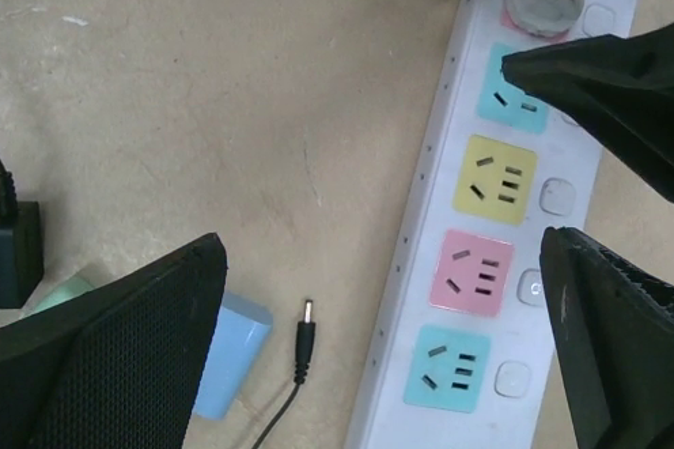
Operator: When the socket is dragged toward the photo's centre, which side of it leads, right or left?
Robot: left
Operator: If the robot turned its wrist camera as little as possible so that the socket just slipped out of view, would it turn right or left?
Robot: left
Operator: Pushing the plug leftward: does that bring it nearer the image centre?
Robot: yes
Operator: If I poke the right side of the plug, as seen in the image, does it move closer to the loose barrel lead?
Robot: yes
